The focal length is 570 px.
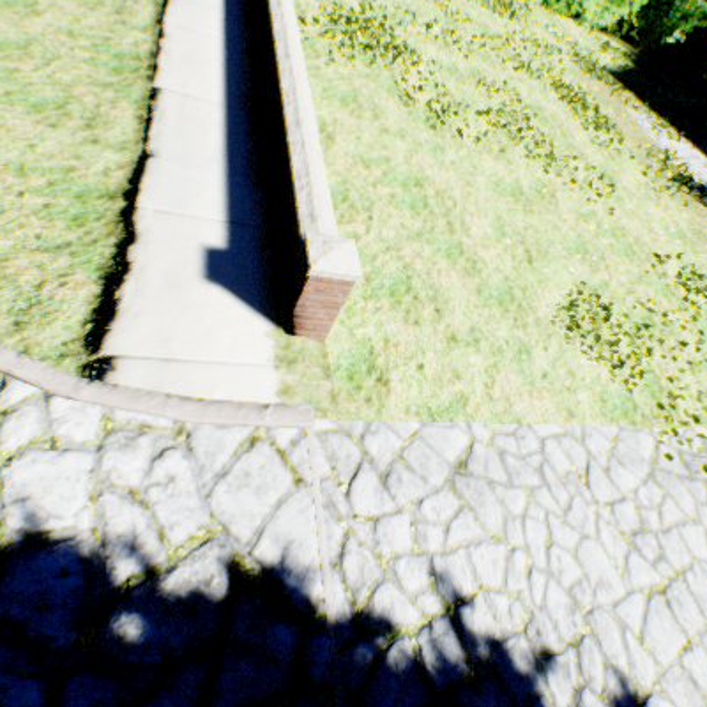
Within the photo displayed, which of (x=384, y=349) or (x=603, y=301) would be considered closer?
(x=384, y=349)

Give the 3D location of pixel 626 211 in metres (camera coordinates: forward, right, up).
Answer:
(9.87, 5.15, 2.67)

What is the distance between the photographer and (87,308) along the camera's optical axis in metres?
4.67

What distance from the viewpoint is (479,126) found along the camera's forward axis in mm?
9723

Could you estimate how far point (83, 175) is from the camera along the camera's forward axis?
5498 millimetres

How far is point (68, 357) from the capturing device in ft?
14.4

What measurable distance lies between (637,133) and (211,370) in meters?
13.1

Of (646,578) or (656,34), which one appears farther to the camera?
(656,34)

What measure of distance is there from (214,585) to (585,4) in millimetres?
21562

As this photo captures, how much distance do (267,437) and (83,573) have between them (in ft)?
4.74

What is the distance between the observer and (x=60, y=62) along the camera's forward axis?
6.40 metres

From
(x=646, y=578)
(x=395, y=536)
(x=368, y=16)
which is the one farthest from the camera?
(x=368, y=16)

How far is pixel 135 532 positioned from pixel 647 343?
6.56 metres

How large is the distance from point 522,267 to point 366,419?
12.0 ft

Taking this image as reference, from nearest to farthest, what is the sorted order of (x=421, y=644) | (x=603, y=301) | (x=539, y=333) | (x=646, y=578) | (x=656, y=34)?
(x=421, y=644) → (x=646, y=578) → (x=539, y=333) → (x=603, y=301) → (x=656, y=34)

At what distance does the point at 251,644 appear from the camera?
12.3ft

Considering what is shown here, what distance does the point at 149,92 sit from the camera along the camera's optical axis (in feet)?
21.8

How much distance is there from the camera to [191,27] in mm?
7941

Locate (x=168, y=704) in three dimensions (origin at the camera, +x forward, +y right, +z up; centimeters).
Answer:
(344, -97, -188)

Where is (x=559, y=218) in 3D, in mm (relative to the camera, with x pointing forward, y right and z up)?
(8695, 3372, 2208)

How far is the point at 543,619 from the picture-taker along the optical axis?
449cm

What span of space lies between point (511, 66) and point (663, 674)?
12452 mm

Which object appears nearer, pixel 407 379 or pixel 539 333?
pixel 407 379
